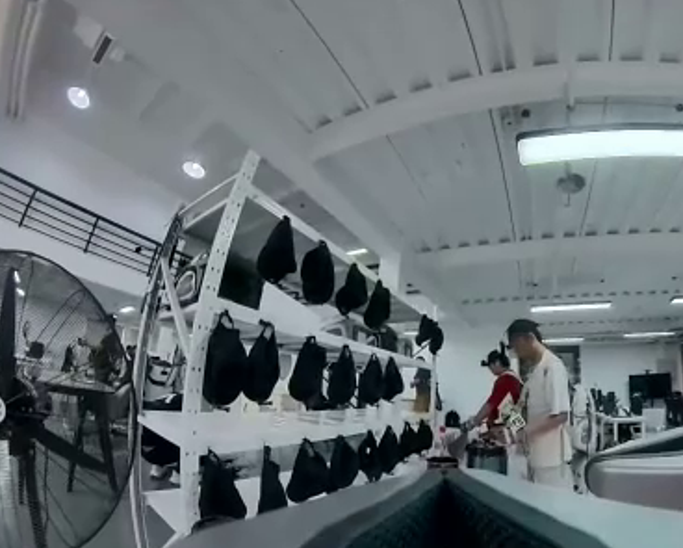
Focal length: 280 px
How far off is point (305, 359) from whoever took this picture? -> 112 centimetres
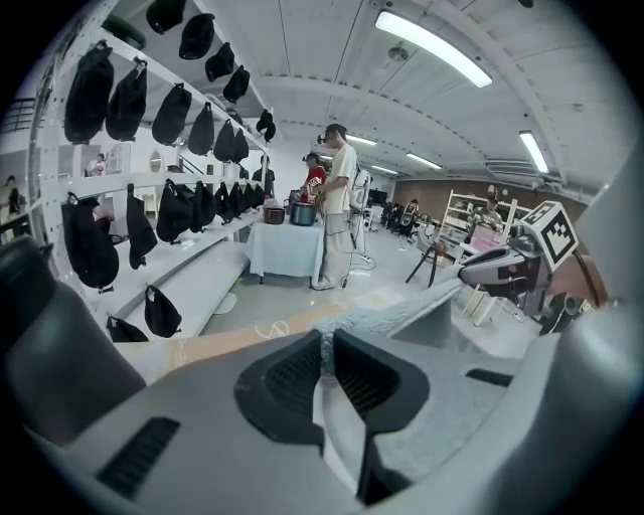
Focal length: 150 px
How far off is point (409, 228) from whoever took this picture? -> 487 centimetres
